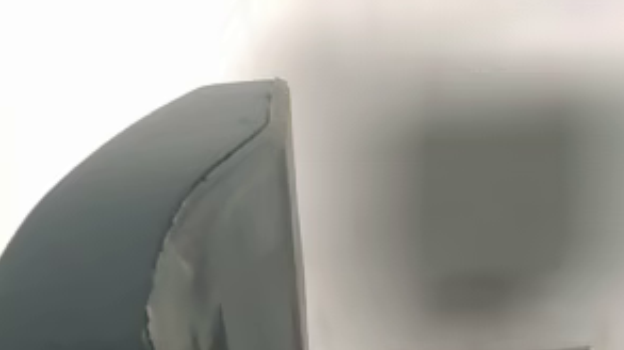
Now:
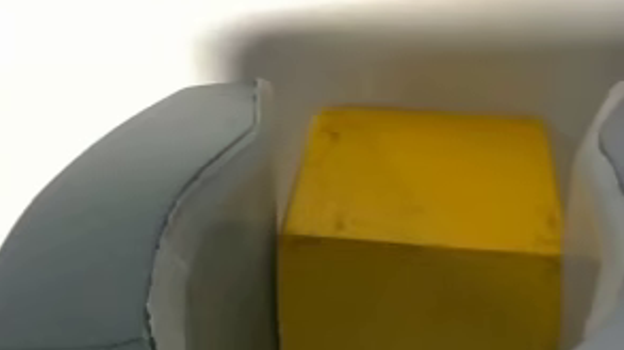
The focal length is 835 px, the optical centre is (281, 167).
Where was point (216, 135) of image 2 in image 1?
moved
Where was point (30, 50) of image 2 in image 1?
out of view
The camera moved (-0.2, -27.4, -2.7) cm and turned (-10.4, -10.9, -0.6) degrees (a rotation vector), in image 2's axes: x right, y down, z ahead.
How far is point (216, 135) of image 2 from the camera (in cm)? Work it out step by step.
Same point in image 1: it moved, so can't triangulate
Estimated depth ~ 10.4 cm
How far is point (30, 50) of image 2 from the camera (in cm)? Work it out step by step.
Same point in image 1: out of view, so can't triangulate
Estimated depth ~ 15.2 cm
